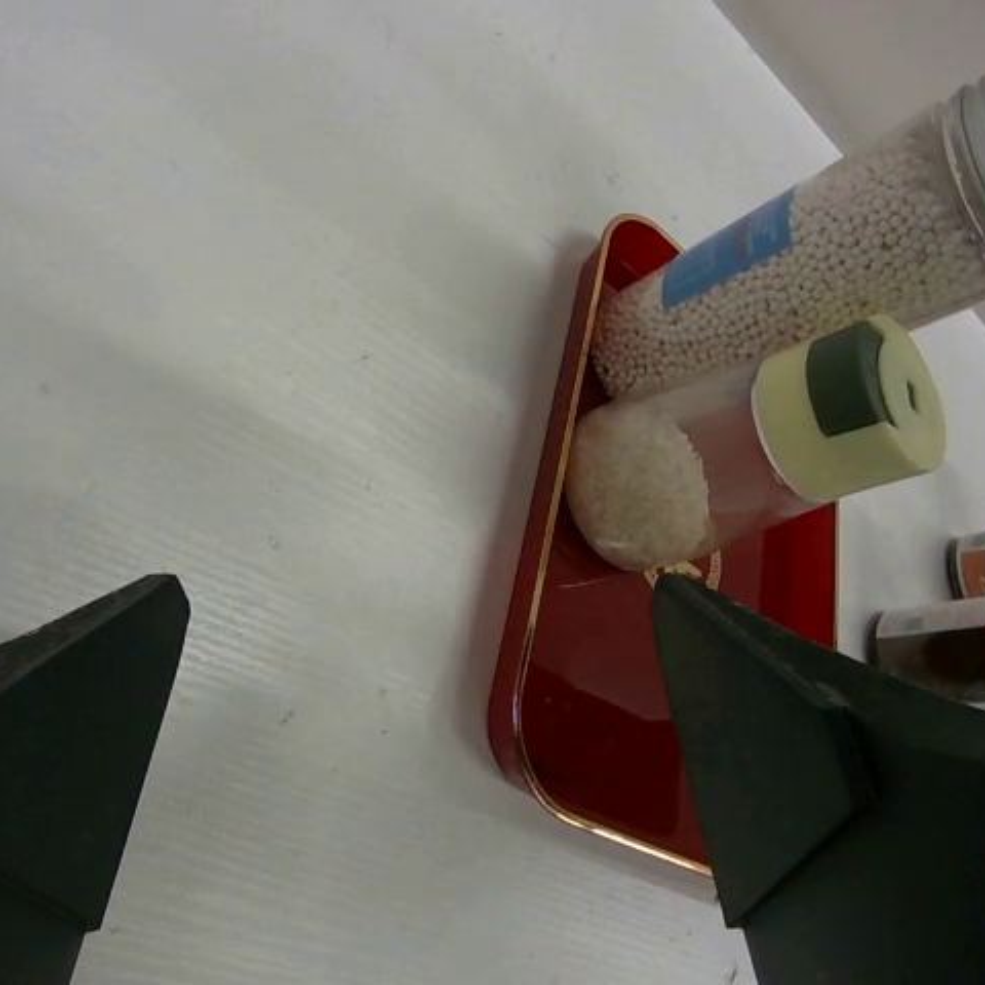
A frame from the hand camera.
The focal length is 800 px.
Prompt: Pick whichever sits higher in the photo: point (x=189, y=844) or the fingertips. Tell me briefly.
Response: In the photo, the fingertips appear higher than point (x=189, y=844).

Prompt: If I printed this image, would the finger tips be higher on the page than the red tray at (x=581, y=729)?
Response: Yes.

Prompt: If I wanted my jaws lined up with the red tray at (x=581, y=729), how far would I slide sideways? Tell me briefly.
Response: My estimate is 5.1 centimeters right.

